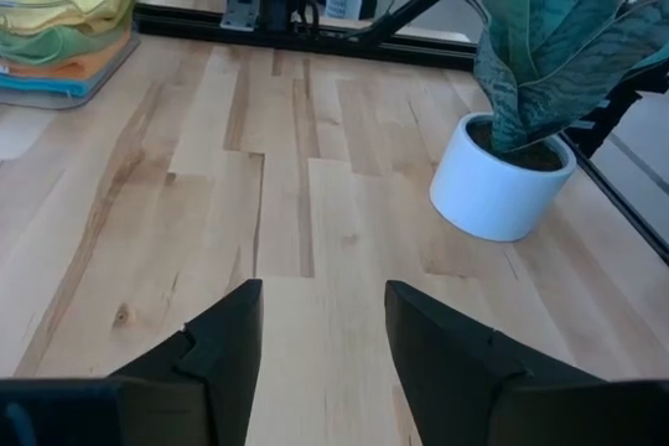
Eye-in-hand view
If the stacked towels located at (39, 39) were knocked straight sideways toward the farther of the photo's left and right edges, which edge would it head for, left or right?
A) right B) left
Answer: A
After a quarter turn to the left, which edge would the stacked towels located at (39, 39) be closer to, the bottom or top?
A) top B) bottom
Answer: B
When adding a border on one side to centre the white pot located at (498, 186), which side is left without a border, right or left?
A) left B) right
Answer: A
